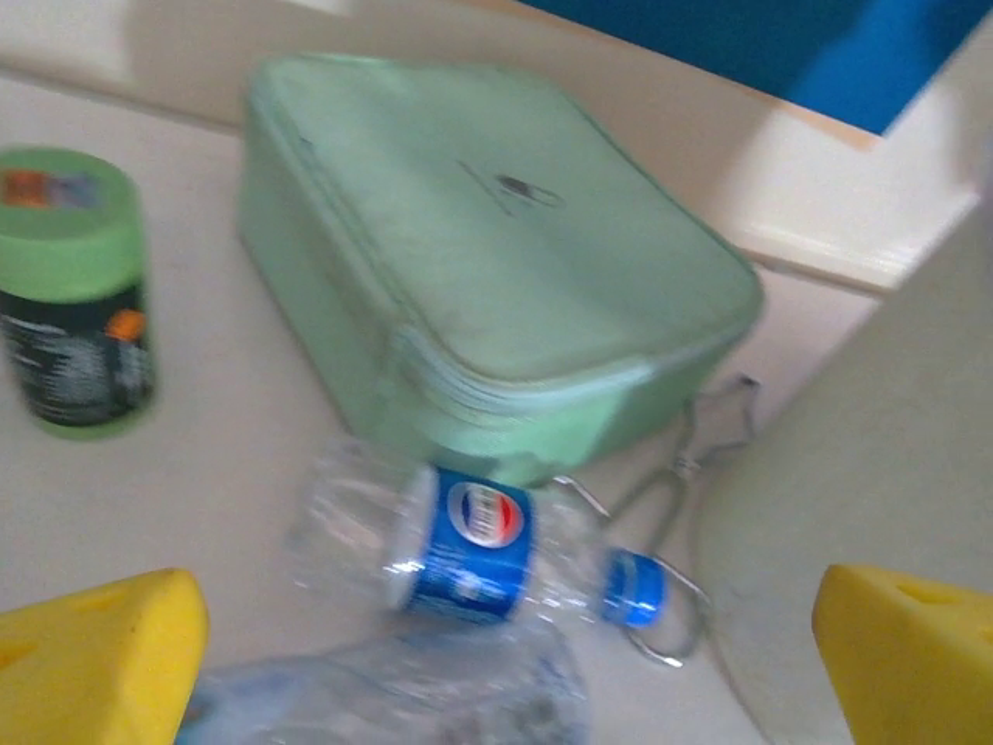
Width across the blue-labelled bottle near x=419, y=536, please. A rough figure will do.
5cm.
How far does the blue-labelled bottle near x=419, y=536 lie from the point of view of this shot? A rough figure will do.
21cm.
